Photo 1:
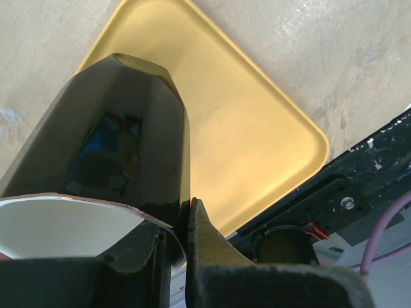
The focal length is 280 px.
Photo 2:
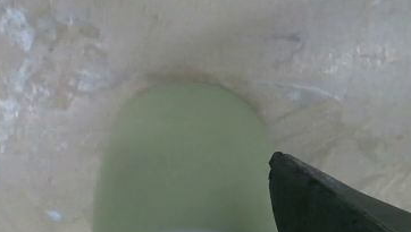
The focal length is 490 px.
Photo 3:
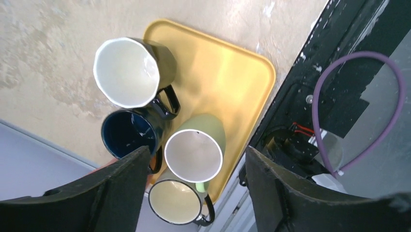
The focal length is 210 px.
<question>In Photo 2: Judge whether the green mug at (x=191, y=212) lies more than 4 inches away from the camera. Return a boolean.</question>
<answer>true</answer>
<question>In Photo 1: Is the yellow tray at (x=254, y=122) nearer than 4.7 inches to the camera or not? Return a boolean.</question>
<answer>false</answer>
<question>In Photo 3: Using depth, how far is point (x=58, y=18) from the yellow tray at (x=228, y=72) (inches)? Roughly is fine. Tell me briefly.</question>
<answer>12 inches or so.</answer>
